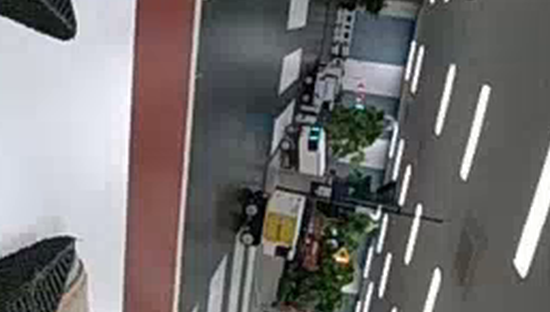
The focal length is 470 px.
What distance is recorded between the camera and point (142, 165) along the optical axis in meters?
2.68

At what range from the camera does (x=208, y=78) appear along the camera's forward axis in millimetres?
3498

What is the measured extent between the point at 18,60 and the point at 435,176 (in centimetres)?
837.8

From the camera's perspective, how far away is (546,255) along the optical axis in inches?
144.73

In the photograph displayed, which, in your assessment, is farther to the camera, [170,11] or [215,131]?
[215,131]

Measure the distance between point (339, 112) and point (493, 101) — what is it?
161.84 inches

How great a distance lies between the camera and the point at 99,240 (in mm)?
457

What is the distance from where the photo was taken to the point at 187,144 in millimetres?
3291

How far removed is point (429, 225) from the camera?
312.42 inches

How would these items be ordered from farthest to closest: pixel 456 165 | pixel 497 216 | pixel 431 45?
pixel 431 45 > pixel 456 165 > pixel 497 216

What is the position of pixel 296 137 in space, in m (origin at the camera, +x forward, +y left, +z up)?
(7.932, -0.351, 0.316)

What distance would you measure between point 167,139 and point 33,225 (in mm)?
2680

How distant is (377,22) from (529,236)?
440.06 inches

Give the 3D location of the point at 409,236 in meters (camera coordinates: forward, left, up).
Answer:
(9.092, -2.568, -1.531)

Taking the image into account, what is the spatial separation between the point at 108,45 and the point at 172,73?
2.52 metres

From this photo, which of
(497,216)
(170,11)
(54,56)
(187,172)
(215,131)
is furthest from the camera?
(497,216)

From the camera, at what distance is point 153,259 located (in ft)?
10.29

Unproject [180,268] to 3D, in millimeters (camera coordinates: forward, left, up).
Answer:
(3650, 745, -882)

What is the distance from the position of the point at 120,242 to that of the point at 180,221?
302.9cm

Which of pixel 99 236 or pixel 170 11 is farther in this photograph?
pixel 170 11

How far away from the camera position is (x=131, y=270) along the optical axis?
111.92 inches

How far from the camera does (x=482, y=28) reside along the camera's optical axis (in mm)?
6790
